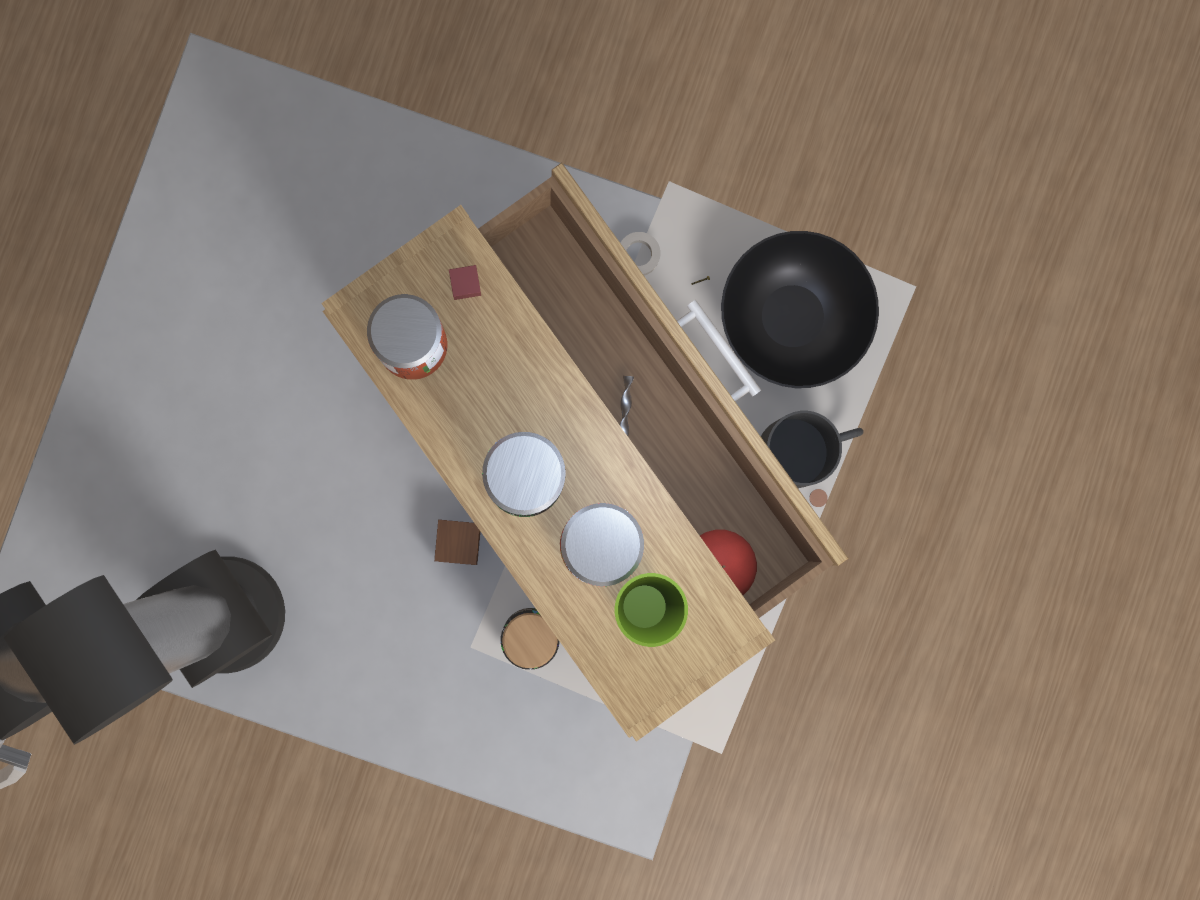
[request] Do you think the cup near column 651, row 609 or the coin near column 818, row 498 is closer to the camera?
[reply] cup
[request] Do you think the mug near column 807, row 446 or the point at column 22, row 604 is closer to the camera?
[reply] point at column 22, row 604
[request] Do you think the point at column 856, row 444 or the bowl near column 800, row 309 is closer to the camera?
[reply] bowl near column 800, row 309
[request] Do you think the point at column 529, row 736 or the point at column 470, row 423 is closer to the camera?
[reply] point at column 470, row 423
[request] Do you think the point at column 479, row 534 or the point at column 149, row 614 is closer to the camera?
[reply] point at column 149, row 614
